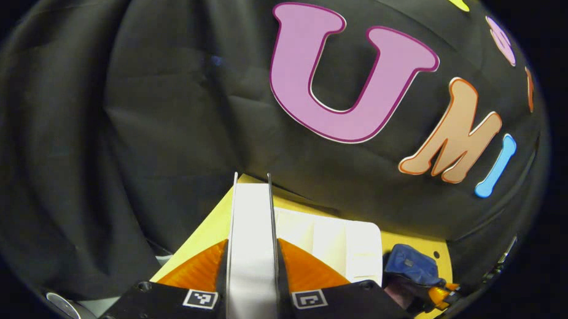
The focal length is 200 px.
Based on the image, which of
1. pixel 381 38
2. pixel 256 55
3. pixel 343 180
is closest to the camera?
pixel 381 38

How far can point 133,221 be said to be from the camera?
46.6cm

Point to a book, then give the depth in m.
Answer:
(251,249), 0.119 m

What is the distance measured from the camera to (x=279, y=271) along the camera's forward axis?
97mm

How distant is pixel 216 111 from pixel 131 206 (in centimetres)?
45.5

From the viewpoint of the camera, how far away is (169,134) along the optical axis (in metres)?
0.438

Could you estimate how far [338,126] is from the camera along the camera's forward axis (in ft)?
1.368

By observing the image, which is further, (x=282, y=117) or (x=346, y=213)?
(x=346, y=213)

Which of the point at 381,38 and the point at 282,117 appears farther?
the point at 282,117

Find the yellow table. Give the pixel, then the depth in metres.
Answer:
(206,230), 0.476 metres

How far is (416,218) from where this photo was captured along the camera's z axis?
555 millimetres

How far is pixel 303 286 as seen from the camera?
82 millimetres

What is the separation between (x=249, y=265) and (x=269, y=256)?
0.015 meters

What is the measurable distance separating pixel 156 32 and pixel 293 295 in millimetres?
524

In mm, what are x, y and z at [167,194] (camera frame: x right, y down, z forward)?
(-354, 129, 522)

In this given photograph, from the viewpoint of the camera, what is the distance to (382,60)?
0.939 feet

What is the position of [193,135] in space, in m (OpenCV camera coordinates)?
(-0.238, -0.071, 0.474)

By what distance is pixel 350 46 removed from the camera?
30.4 cm

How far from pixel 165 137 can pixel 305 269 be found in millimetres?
485
